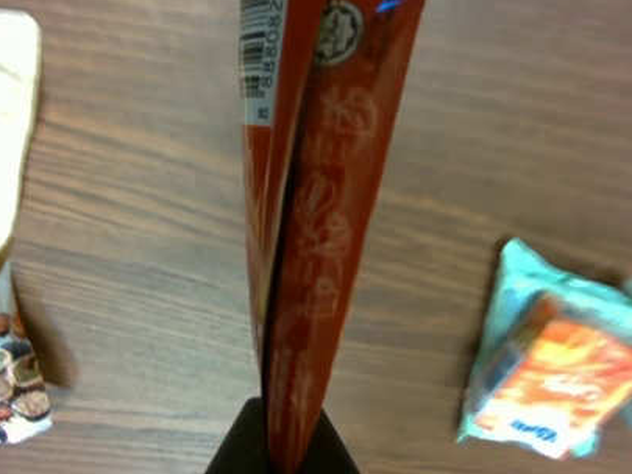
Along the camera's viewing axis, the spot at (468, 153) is 0.249m out.
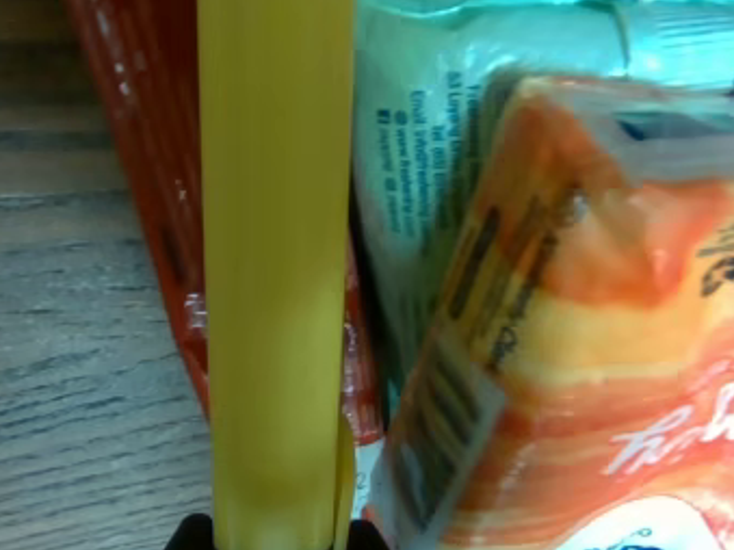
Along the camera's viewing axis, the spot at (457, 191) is 0.081m out.
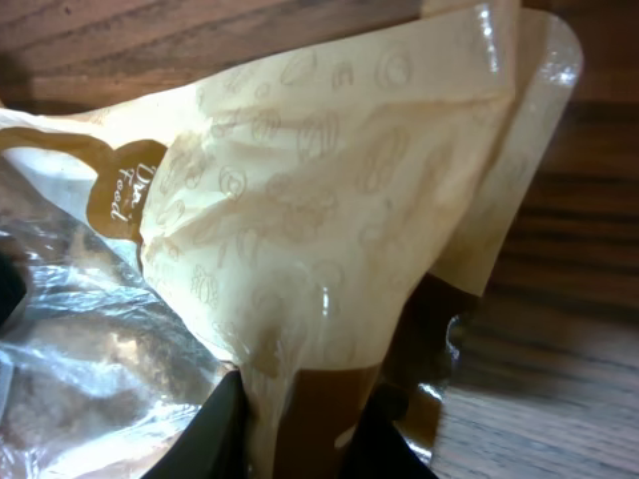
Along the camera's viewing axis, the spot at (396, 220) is 0.066m out.
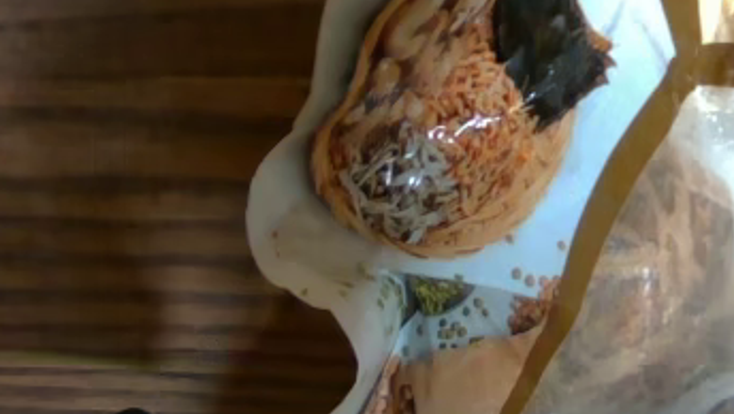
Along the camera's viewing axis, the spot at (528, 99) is 0.077m out.
